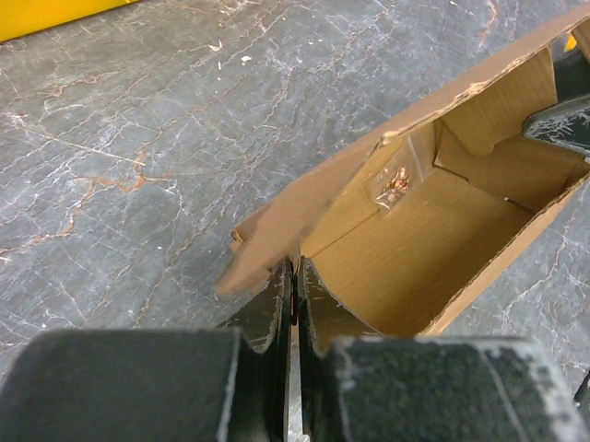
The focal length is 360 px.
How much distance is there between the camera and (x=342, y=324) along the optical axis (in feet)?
0.272

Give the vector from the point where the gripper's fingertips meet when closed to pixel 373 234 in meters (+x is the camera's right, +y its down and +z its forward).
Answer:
(0.052, -0.011, 0.098)

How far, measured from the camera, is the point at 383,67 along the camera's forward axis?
32.7 cm

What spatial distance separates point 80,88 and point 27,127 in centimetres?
4.2

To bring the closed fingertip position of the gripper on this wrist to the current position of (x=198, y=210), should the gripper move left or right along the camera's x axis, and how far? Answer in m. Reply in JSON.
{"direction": "left", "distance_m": 0.063}

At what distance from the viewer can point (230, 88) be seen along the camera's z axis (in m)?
0.272

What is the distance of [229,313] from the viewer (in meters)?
0.212

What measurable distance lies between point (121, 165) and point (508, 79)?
0.766 ft

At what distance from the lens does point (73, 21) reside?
0.255 m

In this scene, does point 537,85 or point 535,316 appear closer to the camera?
point 537,85

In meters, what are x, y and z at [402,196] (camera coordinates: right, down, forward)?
(0.074, -0.018, 0.263)

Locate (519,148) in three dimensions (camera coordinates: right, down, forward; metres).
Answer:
(0.136, -0.046, 0.223)

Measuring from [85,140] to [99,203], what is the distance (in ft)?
0.148

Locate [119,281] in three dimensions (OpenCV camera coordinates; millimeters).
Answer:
(-102, 33, 202)

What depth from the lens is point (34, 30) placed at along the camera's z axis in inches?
9.51

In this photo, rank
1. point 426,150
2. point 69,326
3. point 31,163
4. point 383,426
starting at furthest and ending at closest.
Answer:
point 426,150, point 31,163, point 69,326, point 383,426

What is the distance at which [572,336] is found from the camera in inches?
10.80

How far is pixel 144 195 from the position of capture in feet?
0.735

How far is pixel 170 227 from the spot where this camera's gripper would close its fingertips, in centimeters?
10.7

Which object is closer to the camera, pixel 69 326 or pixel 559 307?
pixel 69 326

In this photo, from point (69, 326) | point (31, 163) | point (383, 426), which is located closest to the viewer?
point (383, 426)

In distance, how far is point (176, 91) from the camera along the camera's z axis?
258 millimetres

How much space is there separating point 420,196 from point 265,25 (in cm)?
19.5

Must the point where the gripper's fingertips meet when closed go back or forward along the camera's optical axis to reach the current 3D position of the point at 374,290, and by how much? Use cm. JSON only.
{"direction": "forward", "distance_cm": 7.6}

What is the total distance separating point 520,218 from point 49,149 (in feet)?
1.002

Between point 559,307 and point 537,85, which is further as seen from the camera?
point 559,307
